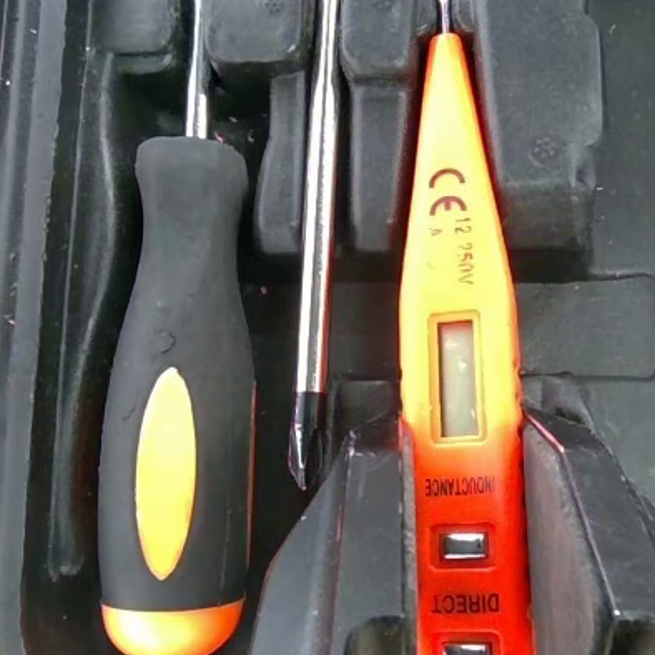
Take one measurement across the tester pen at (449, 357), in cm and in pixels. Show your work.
Physical size ≈ 1.7 cm
Endpoints: (400, 360), (517, 354)
Apparent size = √((517 − 400)² + (360 − 354)²) = 117 px
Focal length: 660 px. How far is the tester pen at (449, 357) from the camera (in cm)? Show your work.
Depth = focal length × physical size ÷ apparent size = 660 × 1.7 ÷ 117 = 9.6 cm
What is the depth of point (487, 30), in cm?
10.3
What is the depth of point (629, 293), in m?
0.114
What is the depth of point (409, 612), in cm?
6.0
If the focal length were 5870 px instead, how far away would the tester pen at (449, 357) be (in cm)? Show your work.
Depth = focal length × physical size ÷ apparent size = 5870 × 1.7 ÷ 117 = 85.3 cm
